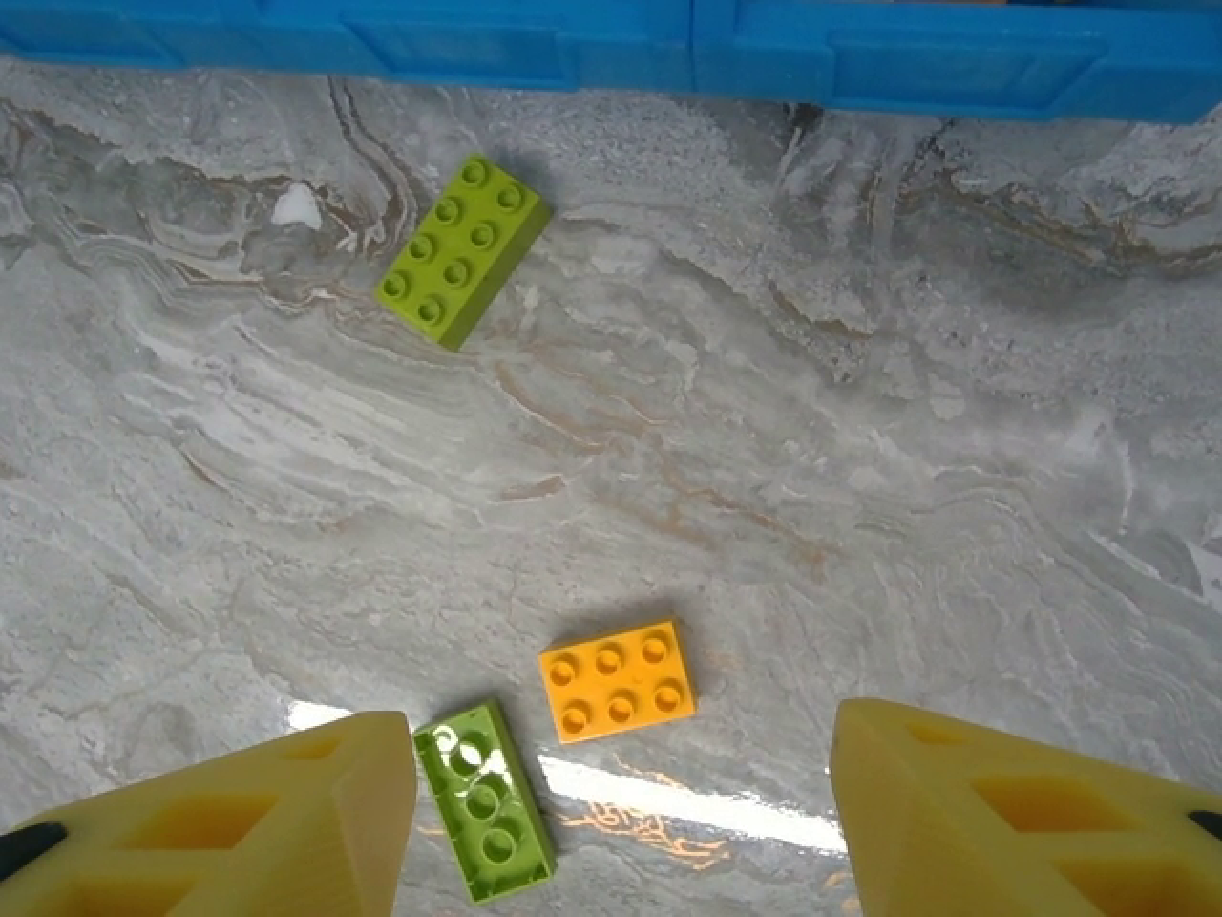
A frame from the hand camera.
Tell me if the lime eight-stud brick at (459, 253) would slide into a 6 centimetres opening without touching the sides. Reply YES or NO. YES
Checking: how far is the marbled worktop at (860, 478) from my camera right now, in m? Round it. Close to 0.26 metres.
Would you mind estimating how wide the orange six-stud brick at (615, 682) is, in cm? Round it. Probably around 3 centimetres.
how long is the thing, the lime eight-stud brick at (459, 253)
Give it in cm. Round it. Best guess, 6 centimetres.
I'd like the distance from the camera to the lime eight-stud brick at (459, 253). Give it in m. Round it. I'd say 0.26 metres.
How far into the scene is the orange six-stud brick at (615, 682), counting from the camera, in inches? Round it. It's about 10 inches away.
